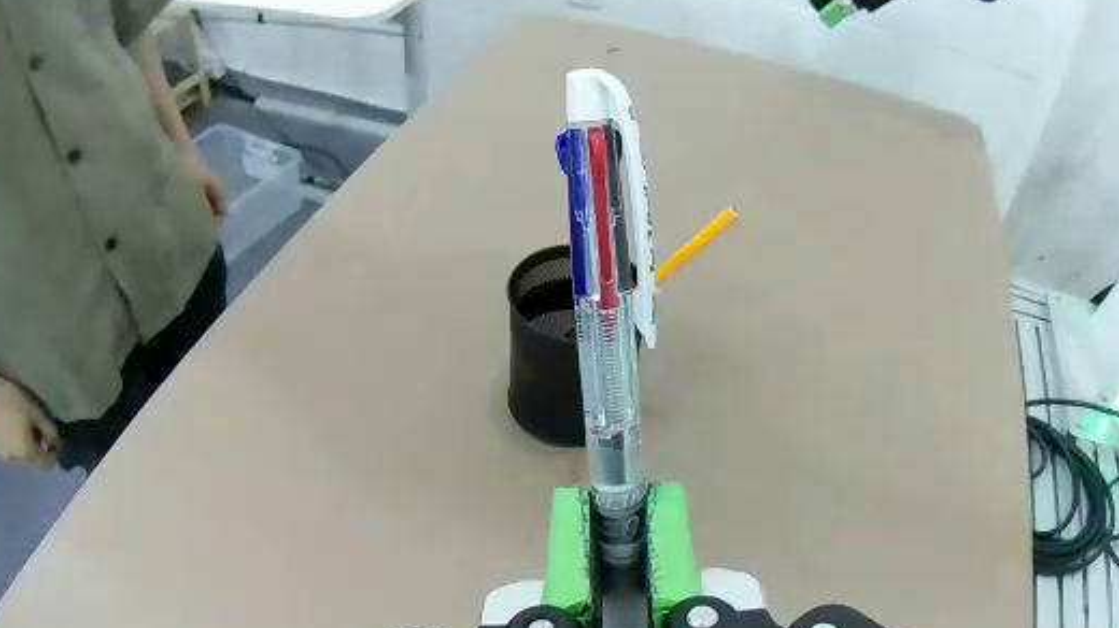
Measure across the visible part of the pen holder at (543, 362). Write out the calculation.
Physical span ≈ 11.8 cm
Edge pixels: (534, 251), (548, 442)
Span in pixels = √((548 − 534)² + (442 − 251)²) = 192 px
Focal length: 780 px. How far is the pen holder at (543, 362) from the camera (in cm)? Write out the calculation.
Depth = focal length × physical span ÷ span in pixels = 780 × 11.8 ÷ 192 = 47.9 cm
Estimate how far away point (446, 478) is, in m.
0.457
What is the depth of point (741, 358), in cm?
54.3
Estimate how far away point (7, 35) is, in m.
0.461
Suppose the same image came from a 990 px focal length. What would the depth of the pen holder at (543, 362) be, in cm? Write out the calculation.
Depth = focal length × physical span ÷ span in pixels = 990 × 11.8 ÷ 192 = 60.8 cm
